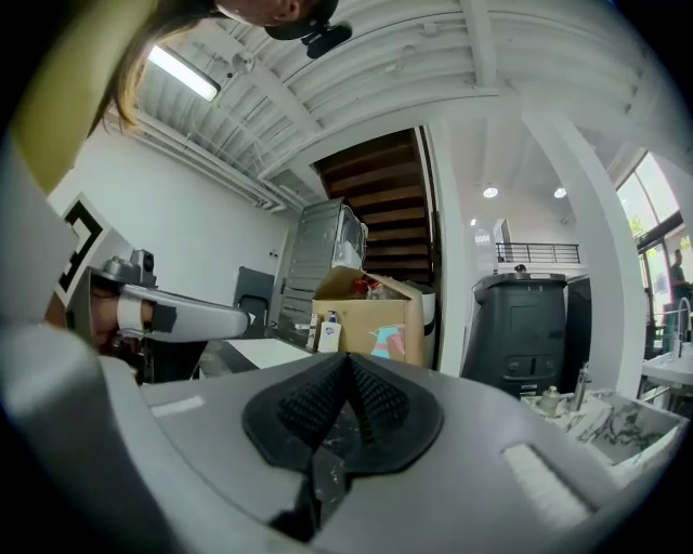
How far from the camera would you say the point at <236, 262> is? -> The camera is 229.0 centimetres from the point at <236, 262>.
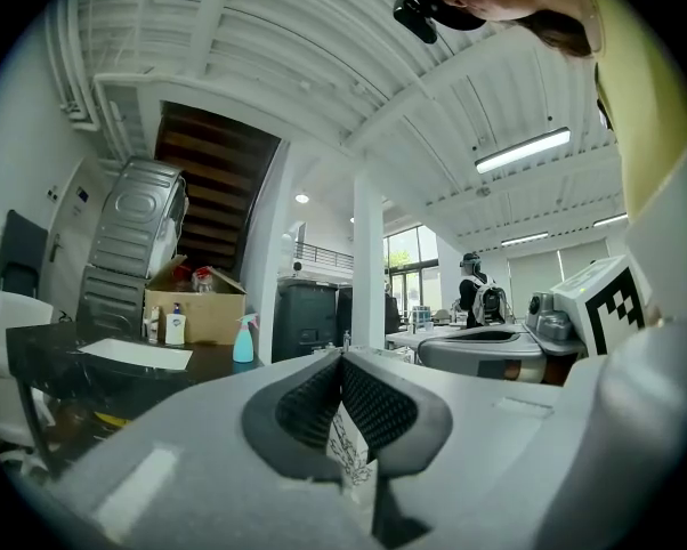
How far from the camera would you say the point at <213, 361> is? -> The camera is 52.7 centimetres from the point at <213, 361>.
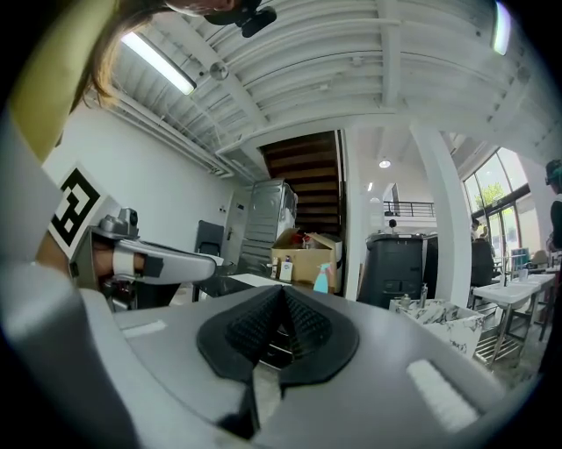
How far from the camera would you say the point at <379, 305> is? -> The camera is 93.2 centimetres from the point at <379, 305>.
